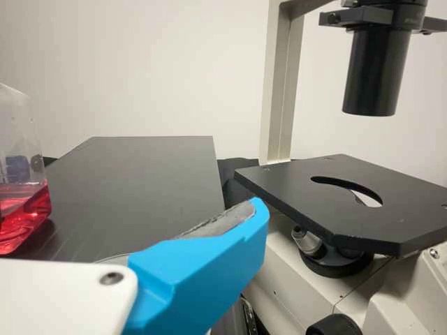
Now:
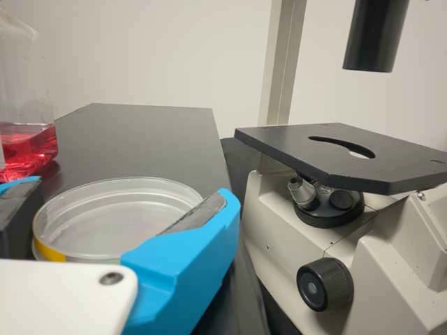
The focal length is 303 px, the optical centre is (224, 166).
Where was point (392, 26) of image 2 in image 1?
[393, 70]
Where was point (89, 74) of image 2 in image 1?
[91, 100]
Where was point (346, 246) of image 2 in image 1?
[356, 300]
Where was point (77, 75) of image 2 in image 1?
[80, 101]
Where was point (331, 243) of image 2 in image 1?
[341, 297]
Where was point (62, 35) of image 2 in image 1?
[64, 64]
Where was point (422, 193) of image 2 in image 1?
[435, 250]
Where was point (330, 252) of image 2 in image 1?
[339, 307]
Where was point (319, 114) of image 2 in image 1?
[323, 130]
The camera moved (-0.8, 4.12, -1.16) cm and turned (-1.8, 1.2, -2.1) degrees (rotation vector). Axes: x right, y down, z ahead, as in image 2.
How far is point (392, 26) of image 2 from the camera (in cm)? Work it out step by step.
In image 1: (393, 70)
Lens distortion: small
With the camera's turn undone = (393, 70) rotated by (1.8, -1.2, 2.1) degrees = (390, 67)
Shift in y = 67 - 26 = 41 px
Pixels from centre = 67 - 166 = -99 px
Depth = (focal length * move down - pixels from centre * move ahead) / shift = (303 * 4.12 - (-99) * (-1.16)) / 41 = (1248.36 - 114.84) / 41 = 1133.52 / 41 = 27.6 cm
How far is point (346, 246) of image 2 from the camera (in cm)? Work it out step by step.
In image 1: (356, 300)
Lens distortion: small
With the camera's turn undone = (356, 300) rotated by (1.8, -1.2, 2.1) degrees = (342, 292)
Shift in y = 292 - 246 = 46 px
Pixels from centre = 292 - 166 = 126 px
Depth = (focal length * move down - pixels from centre * move ahead) / shift = (303 * 4.12 - 126 * (-1.16)) / 46 = (1248.36 - (-146.16)) / 46 = 1394.52 / 46 = 30.3 cm
